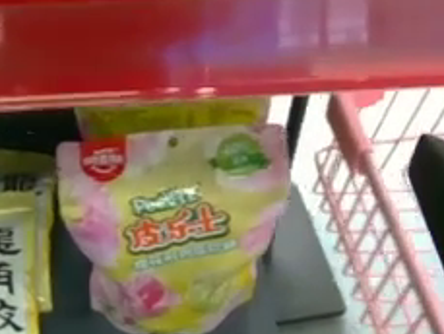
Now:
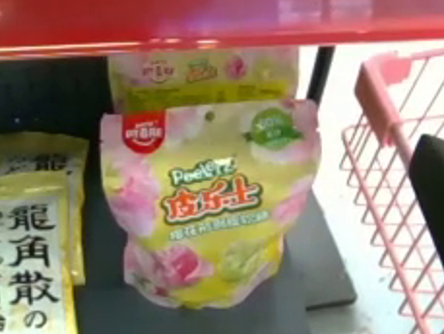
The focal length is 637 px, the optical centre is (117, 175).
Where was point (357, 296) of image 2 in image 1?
[346, 308]
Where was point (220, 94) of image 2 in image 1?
[189, 115]
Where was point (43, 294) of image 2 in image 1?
[7, 323]
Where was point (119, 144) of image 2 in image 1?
[77, 172]
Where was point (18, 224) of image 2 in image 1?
out of view
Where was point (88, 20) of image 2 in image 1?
out of view
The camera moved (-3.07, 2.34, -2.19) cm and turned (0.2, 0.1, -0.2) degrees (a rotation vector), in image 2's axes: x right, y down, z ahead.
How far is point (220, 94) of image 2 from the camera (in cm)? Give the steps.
Same point in image 1: (189, 115)
Lens distortion: small
Corrected for the turn = (189, 115) rotated by (-0.2, -0.1, 0.2) degrees = (188, 118)
Parallax in x = 188 − 220 = -32 px
Pixels from centre = 188 − 117 = 71 px
Depth = (focal length × move right − pixels from centre × move ahead) ÷ parallax = (637 × (-3.07) − 71 × (-2.19)) ÷ (-32) = (-1955.59 − (-155.49)) ÷ (-32) = -1800.1 ÷ (-32) = 56.3 cm
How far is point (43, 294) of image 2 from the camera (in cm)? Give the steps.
Same point in image 1: (7, 323)
Lens distortion: small
Corrected for the turn = (7, 323) rotated by (-0.2, -0.1, 0.2) degrees = (5, 325)
Parallax in x = 5 − 43 = -38 px
Pixels from centre = 5 − 117 = -112 px
Depth = (focal length × move right − pixels from centre × move ahead) ÷ parallax = (637 × (-3.07) − (-112) × (-2.19)) ÷ (-38) = (-1955.59 − 245.28) ÷ (-38) = -2200.87 ÷ (-38) = 57.9 cm
